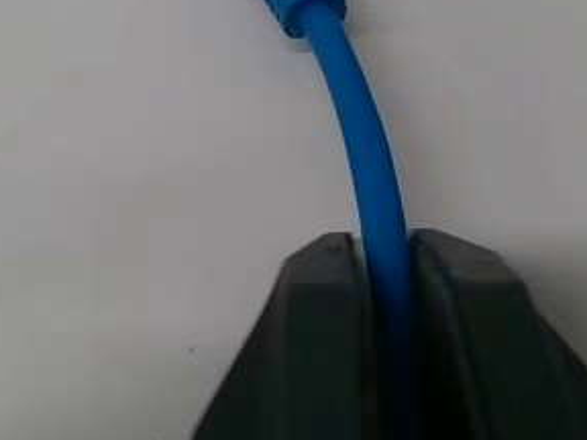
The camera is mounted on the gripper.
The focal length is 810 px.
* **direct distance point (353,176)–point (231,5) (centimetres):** 4.3
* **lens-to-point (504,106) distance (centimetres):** 11.1
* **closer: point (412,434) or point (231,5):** point (412,434)
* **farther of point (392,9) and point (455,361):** point (392,9)
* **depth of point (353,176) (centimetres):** 9.5
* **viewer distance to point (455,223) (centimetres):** 10.5
